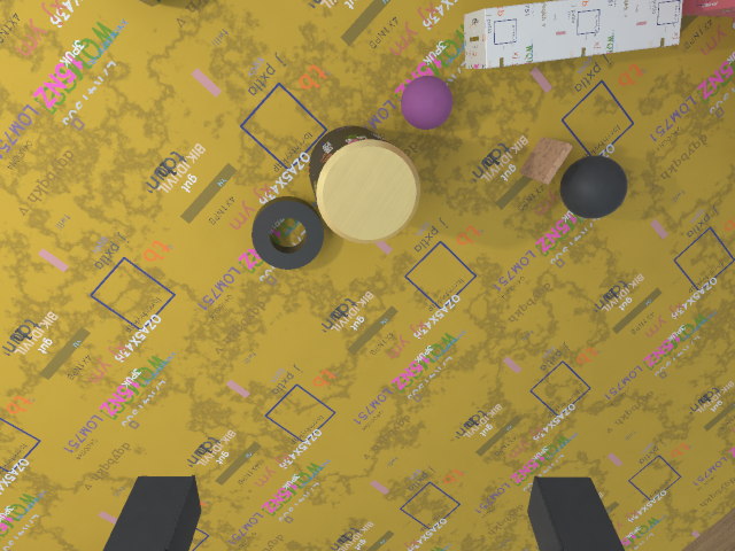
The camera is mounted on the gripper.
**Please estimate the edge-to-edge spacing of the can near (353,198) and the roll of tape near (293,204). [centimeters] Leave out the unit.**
1.1

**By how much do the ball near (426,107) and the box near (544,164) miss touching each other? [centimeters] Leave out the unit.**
9.4

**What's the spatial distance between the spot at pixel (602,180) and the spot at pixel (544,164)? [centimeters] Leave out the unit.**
5.0

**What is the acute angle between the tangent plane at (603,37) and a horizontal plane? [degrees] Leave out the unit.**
0

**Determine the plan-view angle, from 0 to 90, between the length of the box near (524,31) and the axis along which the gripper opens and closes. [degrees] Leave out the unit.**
7

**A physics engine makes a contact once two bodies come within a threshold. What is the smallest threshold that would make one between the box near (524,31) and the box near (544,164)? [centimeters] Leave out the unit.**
6.6

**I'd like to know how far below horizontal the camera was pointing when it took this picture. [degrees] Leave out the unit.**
68

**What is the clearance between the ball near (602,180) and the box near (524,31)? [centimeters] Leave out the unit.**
8.4

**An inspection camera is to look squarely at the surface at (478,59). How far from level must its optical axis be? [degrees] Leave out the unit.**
0

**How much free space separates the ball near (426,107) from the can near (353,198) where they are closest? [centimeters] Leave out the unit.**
2.5

